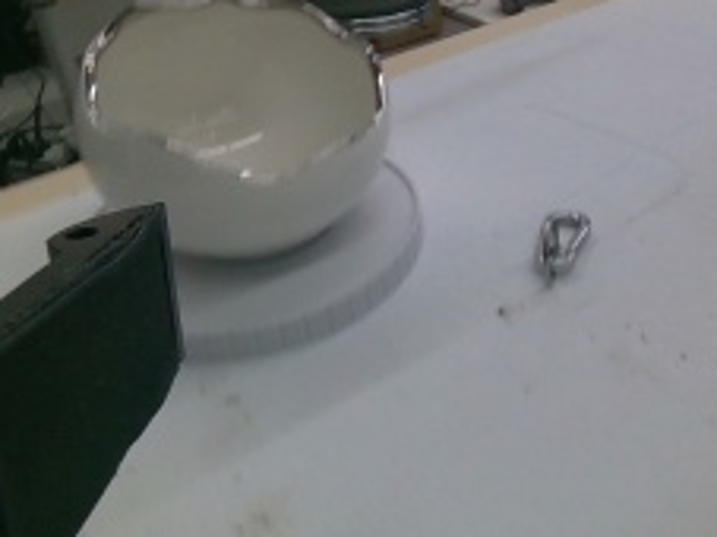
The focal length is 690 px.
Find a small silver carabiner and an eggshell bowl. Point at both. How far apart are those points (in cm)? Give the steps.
Small silver carabiner: pixel (563, 235), depth ~ 33.9 cm
Eggshell bowl: pixel (232, 121), depth ~ 35.1 cm
Offset across the image ~ 17.7 cm
Depth offset = 35.1 - 33.9 = 1.2 cm
Distance = sqrt(offset across the image**2 + depth offset**2) = sqrt(17.7**2 + 1.2**2) = 17.7 cm
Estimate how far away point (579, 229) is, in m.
0.338
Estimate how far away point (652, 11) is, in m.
0.650
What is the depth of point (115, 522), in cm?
21.3
